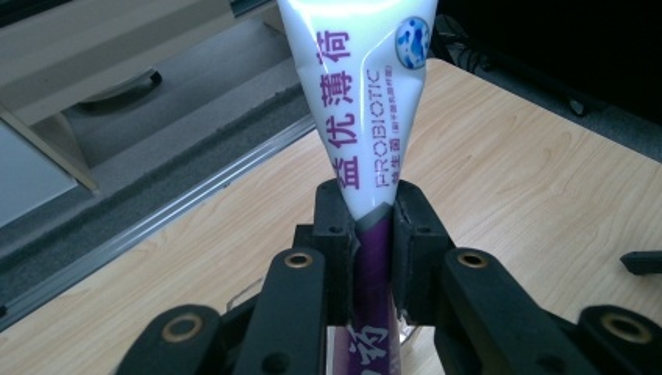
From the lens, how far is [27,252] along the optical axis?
1198mm

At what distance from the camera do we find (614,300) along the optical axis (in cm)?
30.5

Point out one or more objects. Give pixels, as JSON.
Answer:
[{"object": "white-and-purple tube", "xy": [367, 100]}]

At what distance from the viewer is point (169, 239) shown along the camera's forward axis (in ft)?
1.331

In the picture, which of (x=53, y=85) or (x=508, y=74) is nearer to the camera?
(x=53, y=85)

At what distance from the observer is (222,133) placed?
144.5cm

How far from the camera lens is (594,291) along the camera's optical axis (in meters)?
0.311

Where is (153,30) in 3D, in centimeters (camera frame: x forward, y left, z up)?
(115.4, 60.9, 54.0)

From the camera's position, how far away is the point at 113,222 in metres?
1.235

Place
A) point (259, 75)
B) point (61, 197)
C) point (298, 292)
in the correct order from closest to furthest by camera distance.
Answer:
point (298, 292) < point (61, 197) < point (259, 75)

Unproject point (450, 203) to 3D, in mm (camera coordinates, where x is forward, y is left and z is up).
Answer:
(386, -136, -18)

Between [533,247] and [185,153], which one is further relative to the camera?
[185,153]

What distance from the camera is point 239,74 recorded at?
169.1 cm

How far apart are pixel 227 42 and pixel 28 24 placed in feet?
3.429

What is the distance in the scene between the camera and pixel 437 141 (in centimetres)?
44.6

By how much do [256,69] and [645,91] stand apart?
152.1 cm

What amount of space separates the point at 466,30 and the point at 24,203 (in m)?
1.825

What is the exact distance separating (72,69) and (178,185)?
0.495 metres
